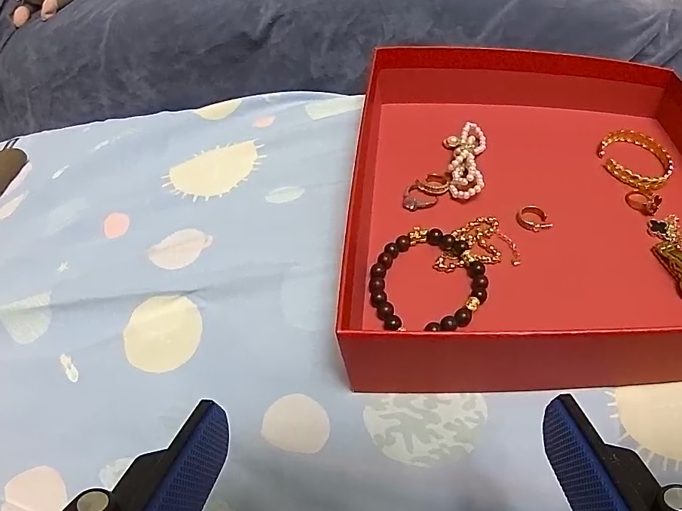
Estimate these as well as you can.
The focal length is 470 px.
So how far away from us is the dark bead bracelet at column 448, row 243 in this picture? 24.3 cm
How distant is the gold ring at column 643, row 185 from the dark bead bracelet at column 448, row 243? 14.8 cm
